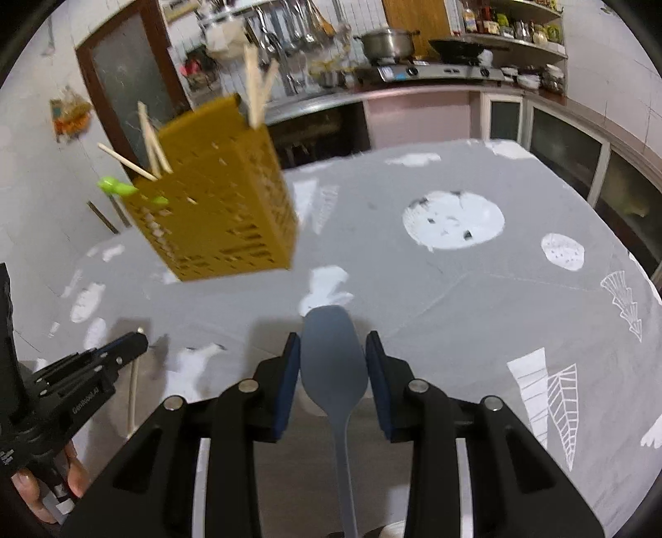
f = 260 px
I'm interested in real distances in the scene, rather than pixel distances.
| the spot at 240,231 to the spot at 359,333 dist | 13.4 centimetres |
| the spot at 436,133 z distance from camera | 99.3 centimetres |
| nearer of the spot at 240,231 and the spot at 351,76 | the spot at 240,231 |
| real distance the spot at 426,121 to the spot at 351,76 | 49.0 centimetres |
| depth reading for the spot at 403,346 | 16.8 centimetres |
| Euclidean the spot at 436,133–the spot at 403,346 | 116.4 centimetres |
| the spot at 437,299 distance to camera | 18.5 centimetres |
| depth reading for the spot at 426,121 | 93.6 centimetres |
